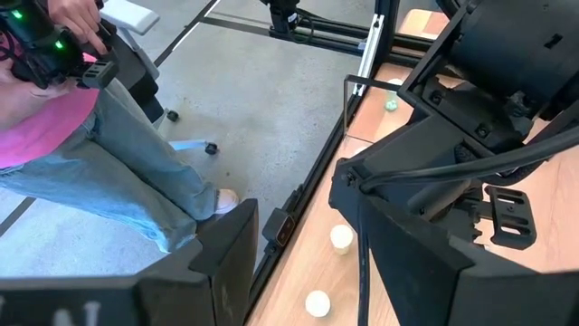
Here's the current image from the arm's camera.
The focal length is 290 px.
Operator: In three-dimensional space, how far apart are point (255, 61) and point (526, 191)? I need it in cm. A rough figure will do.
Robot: 188 centimetres
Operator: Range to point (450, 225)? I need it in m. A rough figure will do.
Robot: 0.22 metres
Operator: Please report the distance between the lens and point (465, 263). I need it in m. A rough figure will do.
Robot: 0.06 metres
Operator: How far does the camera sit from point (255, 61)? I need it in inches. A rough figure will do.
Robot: 81 inches
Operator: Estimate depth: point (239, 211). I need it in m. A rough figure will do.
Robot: 0.09 metres
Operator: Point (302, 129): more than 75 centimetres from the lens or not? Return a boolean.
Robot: true
